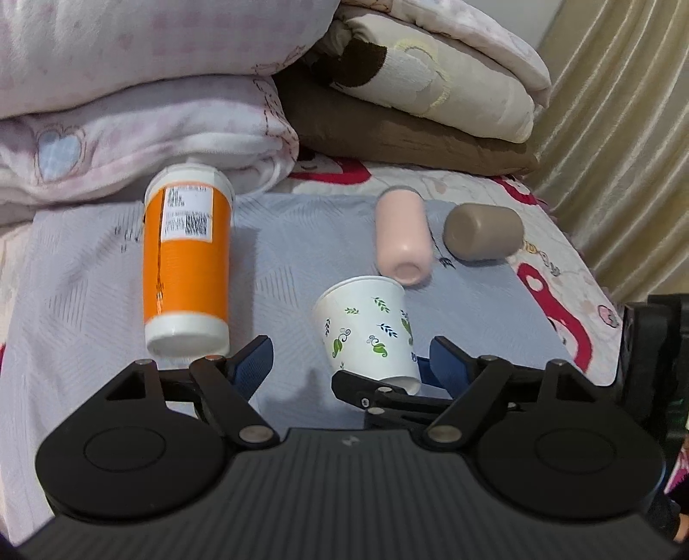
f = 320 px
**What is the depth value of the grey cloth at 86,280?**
It's roughly 215 millimeters from the lens.

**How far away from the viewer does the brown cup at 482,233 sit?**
Approximately 374 millimeters.

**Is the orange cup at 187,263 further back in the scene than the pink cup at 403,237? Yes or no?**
No

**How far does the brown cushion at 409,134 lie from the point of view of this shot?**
That's 521 millimeters.

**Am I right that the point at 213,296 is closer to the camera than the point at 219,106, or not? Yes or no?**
Yes

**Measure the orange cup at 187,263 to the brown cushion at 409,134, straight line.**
approx 452 millimeters

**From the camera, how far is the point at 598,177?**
Maybe 819 millimeters.

